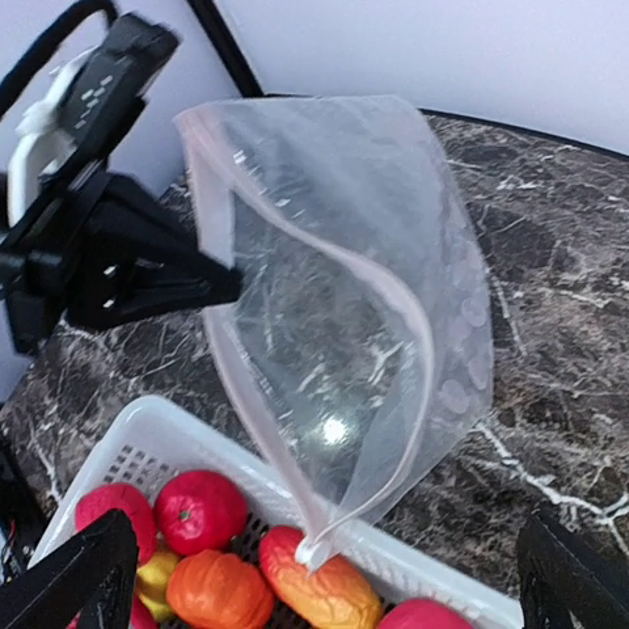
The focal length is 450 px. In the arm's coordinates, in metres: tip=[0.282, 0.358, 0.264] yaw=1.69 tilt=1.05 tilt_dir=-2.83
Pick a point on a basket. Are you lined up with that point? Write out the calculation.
Basket: pixel (152, 442)
Where the gripper would land, going straight down: (417, 557)
Offset right in the picture ≈ -0.211 m
Offset up in the picture ≈ 0.092 m
Picture right, in the arm's axes = (cos(yaw), sin(yaw)) = (cos(1.69), sin(1.69)) = (-0.119, 0.993)
Picture up, in the arm's axes = (-sin(yaw), cos(yaw)) = (-0.993, -0.119)
Move = offset right × picture right + offset up × picture up = -0.211 × (-0.119, 0.993) + 0.092 × (-0.993, -0.119) = (-0.066, -0.220) m
New position = tip + move = (0.282, 0.358) + (-0.066, -0.220) = (0.216, 0.138) m
Length of the move = √((-0.066)² + (-0.220)²) = 0.230 m
Lined up (within 0.02 m)? 0.230 ≥ 0.02, so no
